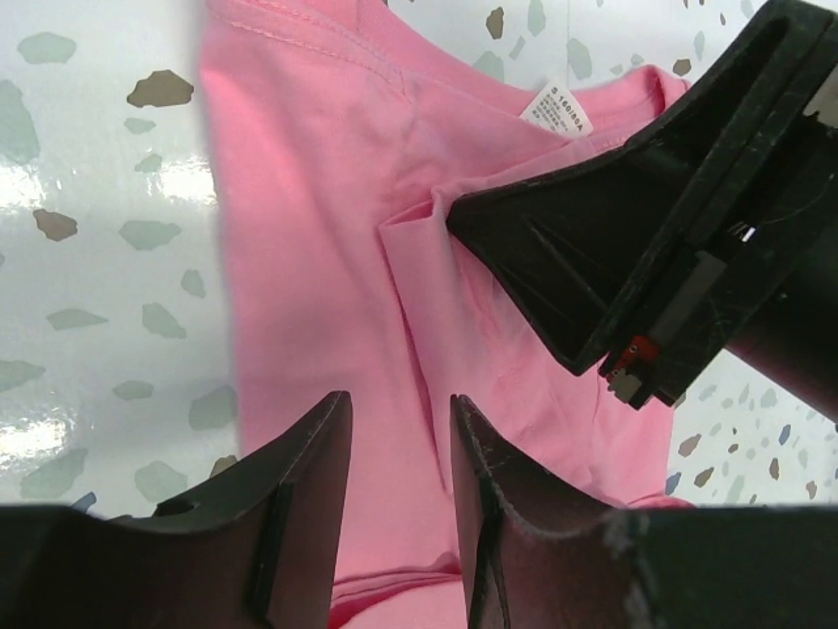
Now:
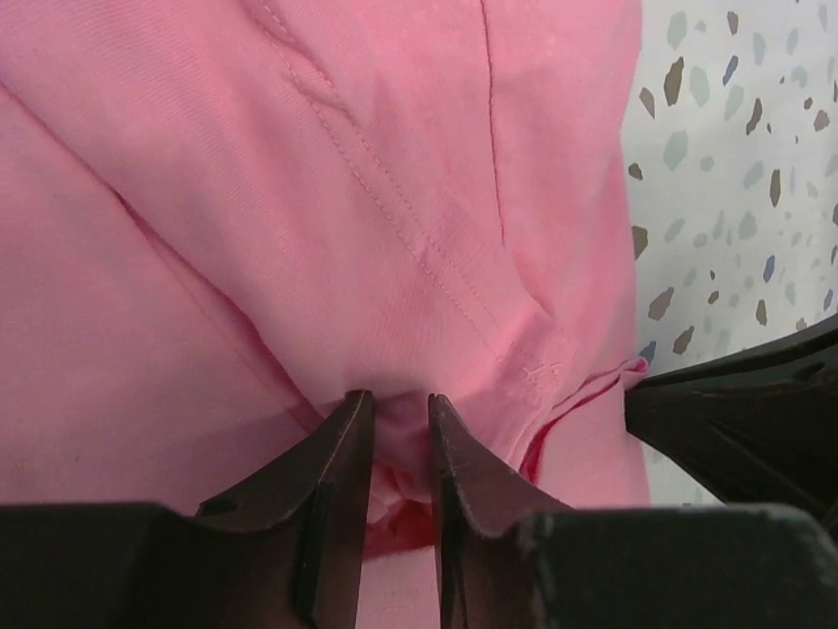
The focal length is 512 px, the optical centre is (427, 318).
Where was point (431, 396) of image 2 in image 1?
moved
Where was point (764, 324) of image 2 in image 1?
[775, 478]
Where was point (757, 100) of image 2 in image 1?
hidden
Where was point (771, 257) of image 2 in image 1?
[787, 425]
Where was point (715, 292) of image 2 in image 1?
[735, 445]
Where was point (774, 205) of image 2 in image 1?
hidden
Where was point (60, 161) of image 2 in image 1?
[385, 316]
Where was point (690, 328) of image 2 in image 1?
[710, 468]
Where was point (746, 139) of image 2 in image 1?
hidden
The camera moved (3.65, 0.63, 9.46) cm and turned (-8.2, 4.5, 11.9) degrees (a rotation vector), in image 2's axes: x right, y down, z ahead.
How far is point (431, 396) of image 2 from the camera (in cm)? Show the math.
Same point in image 1: it moved, so can't triangulate
Estimated depth ≈ 14.2 cm
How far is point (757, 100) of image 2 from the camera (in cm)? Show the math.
Same point in image 1: hidden, so can't triangulate
Estimated depth ≈ 25.3 cm
